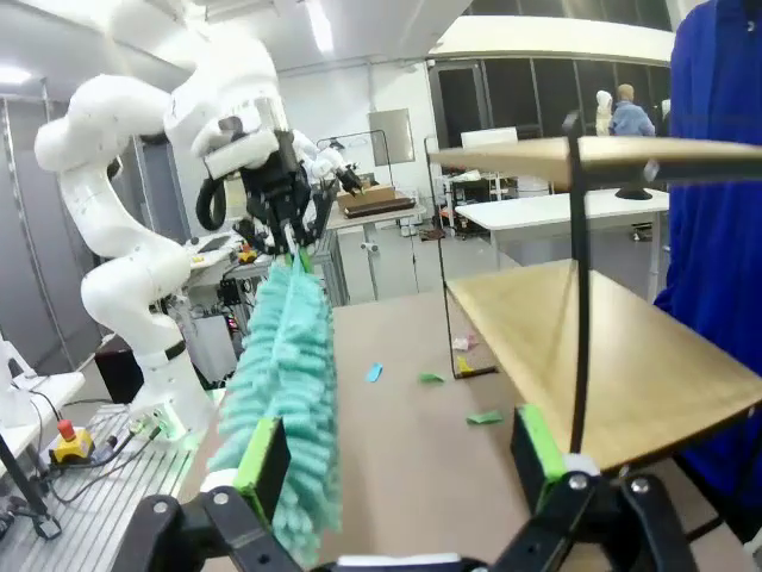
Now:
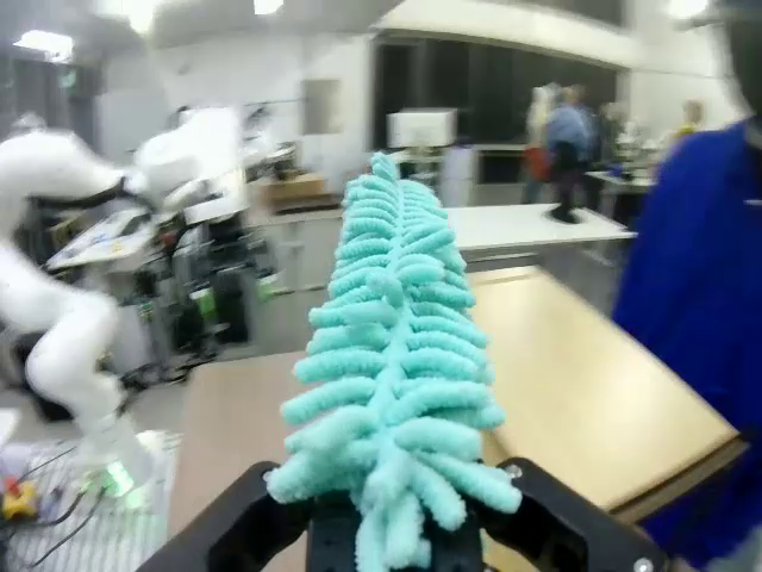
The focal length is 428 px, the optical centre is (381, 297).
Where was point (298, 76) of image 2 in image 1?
[366, 110]
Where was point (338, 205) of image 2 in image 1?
[411, 204]
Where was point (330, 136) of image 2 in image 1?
[401, 165]
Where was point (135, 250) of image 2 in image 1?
[214, 262]
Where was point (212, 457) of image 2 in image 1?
hidden
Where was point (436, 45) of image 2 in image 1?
[494, 65]
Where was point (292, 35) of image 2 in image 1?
[354, 69]
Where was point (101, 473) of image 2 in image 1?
[156, 414]
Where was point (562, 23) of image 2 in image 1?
[612, 27]
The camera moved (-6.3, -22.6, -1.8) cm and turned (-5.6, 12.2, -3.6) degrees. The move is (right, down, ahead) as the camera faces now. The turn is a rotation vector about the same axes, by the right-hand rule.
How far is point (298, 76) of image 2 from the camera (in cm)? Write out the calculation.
Match in image 1: (366, 110)
Lens distortion: too large to triangulate
Depth by eye: about 510.8 cm
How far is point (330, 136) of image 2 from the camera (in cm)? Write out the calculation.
Match in image 1: (401, 165)
Lens distortion: too large to triangulate
Depth by eye: about 563.2 cm
